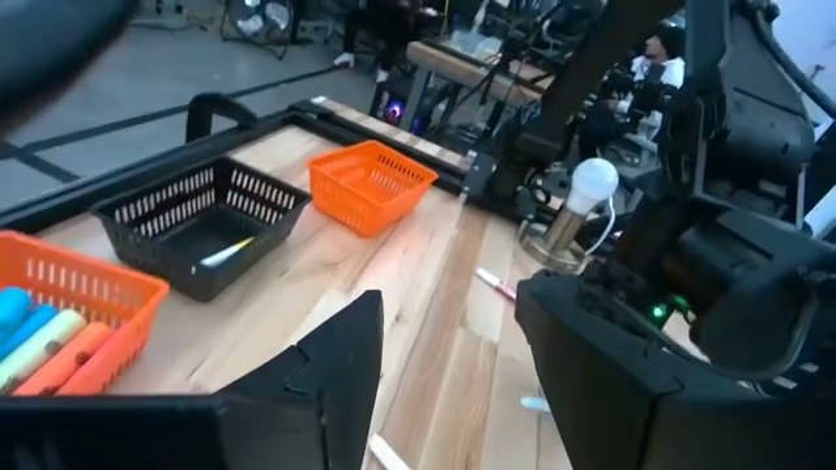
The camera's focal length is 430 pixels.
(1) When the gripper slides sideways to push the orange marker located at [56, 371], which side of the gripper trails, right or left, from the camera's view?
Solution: right
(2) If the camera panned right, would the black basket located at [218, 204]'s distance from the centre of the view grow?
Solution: yes
